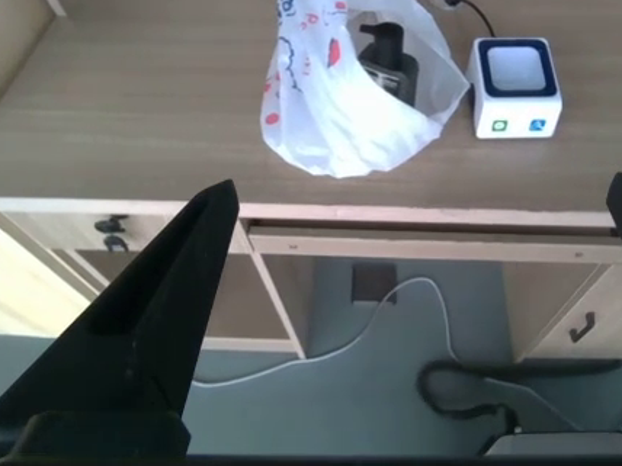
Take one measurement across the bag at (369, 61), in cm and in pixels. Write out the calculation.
True span ≈ 21.3 cm
Endpoints: (275, 49), (461, 74)
Span in the image = √((461 − 275)² + (74 − 49)²) = 188 px
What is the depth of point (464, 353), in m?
1.143
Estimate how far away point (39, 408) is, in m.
0.068
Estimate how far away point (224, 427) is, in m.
1.049
